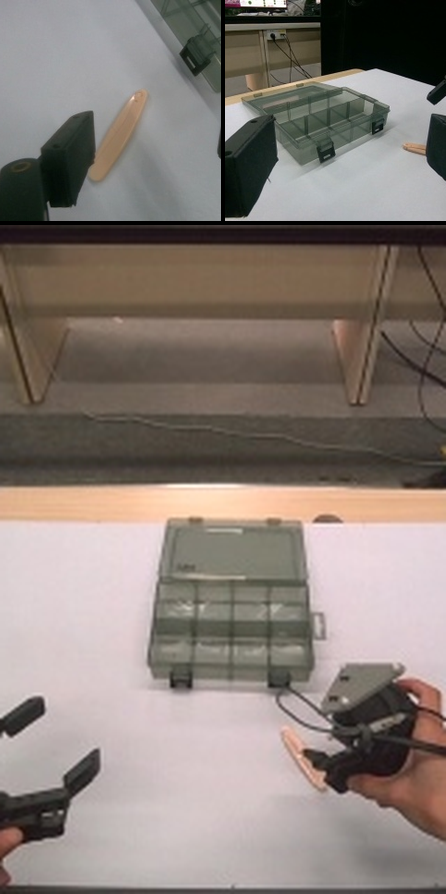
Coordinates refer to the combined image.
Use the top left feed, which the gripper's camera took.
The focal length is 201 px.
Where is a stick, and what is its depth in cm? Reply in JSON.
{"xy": [119, 133], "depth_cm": 16.0}
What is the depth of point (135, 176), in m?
0.16
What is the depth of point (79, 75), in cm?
17.2
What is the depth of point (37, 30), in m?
0.18
